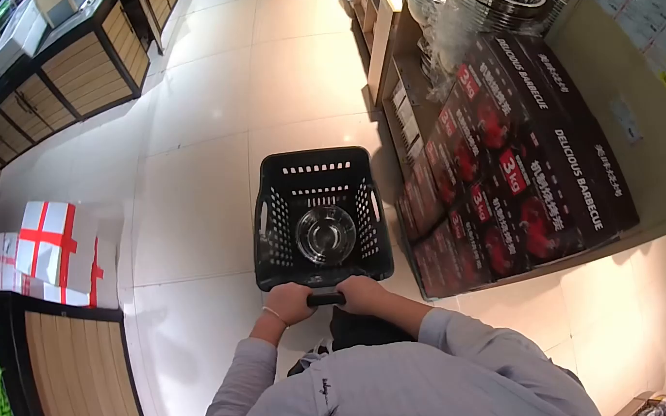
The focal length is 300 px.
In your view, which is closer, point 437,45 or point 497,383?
point 497,383

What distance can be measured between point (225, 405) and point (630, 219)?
2.502 feet

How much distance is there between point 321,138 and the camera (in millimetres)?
1655

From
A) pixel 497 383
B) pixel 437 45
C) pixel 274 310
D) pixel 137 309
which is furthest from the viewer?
pixel 137 309

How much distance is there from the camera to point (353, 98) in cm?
174.3

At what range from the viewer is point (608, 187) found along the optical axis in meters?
0.38

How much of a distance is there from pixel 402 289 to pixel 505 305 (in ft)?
1.99

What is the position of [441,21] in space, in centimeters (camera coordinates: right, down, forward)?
(27.2, -50.7, 65.9)

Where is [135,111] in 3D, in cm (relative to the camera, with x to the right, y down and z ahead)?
(-149.2, -68.4, 178.5)

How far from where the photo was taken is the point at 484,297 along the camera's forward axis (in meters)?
1.39

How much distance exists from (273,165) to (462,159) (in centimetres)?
65.4

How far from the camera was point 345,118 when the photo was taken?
1.70m

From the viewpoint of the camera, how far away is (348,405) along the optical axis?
0.25 m

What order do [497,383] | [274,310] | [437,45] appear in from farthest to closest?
[437,45] → [274,310] → [497,383]

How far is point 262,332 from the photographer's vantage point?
1.630ft

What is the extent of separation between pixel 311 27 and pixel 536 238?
208.7 centimetres

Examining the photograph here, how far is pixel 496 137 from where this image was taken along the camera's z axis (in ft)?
1.81

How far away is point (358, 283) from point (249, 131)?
1.37 m

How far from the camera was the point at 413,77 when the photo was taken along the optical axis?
4.051ft

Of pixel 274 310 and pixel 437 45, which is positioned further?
pixel 437 45

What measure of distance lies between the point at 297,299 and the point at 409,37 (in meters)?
1.12

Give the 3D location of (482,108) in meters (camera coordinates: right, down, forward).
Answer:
(0.324, -0.222, 0.579)
